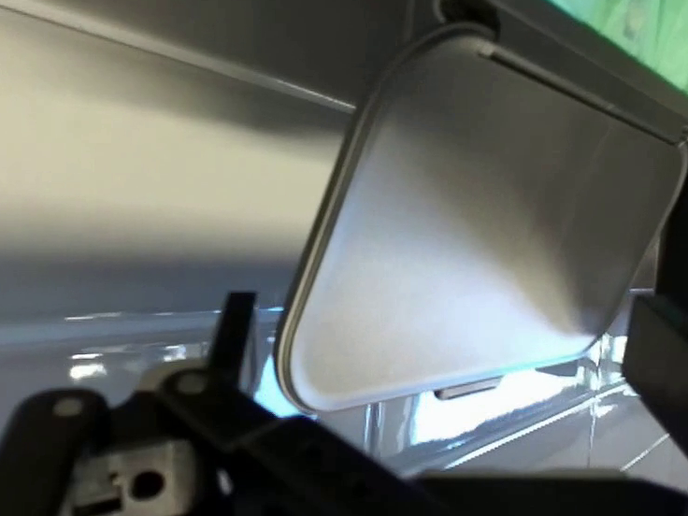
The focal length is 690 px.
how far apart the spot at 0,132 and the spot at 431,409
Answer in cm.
32.4 centimetres

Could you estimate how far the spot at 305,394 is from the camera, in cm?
19.5 centimetres

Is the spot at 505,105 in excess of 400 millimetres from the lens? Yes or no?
No

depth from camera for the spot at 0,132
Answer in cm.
20.4 centimetres

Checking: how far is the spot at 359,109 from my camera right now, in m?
0.168 metres

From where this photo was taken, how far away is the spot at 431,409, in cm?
44.9 centimetres

